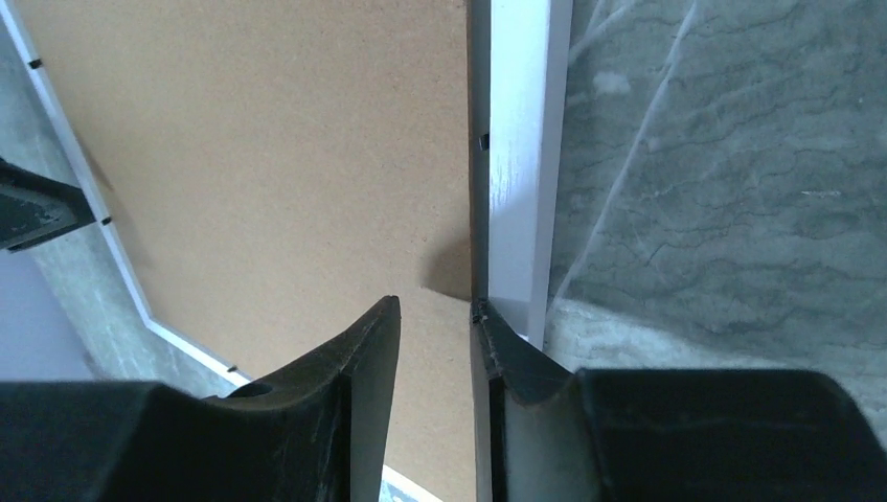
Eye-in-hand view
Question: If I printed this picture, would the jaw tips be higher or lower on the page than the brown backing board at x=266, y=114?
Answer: lower

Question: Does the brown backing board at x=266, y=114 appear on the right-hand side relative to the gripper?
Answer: no

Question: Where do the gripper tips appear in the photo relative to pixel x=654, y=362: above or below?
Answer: above

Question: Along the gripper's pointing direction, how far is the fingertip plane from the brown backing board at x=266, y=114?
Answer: about 6.9 cm

